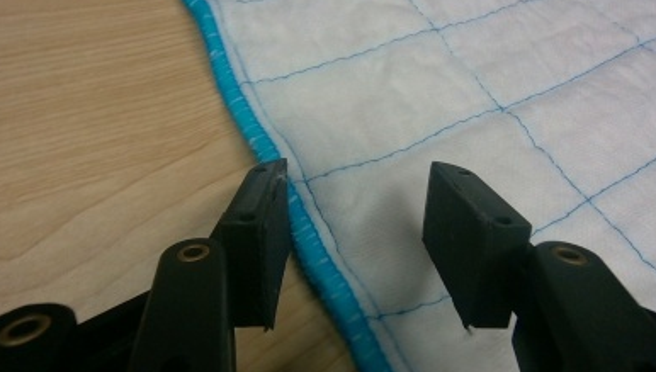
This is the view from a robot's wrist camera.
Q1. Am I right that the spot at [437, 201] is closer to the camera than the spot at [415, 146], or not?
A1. Yep

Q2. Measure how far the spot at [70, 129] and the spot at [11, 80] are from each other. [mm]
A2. 31 mm

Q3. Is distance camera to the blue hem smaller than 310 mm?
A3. Yep

